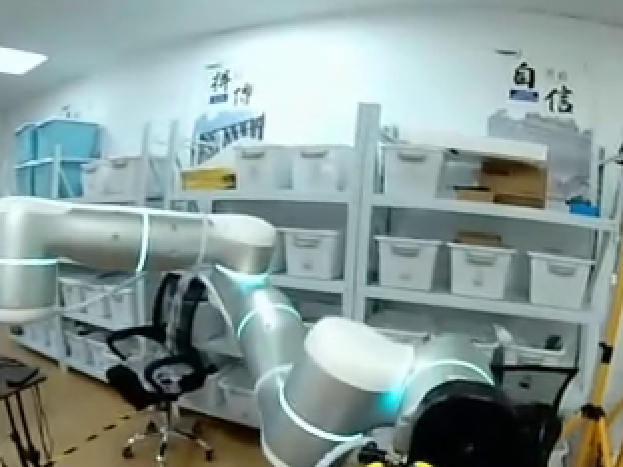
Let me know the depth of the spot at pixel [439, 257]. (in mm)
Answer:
Somewhere near 1888 mm.
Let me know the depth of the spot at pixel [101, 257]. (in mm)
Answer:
Somewhere near 588 mm.
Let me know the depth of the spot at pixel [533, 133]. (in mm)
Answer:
Somewhere near 2056 mm.
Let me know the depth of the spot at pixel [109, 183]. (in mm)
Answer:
Somewhere near 2590 mm.
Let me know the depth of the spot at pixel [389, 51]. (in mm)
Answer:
Somewhere near 2393 mm.
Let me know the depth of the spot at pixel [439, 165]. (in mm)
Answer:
Somewhere near 1799 mm.
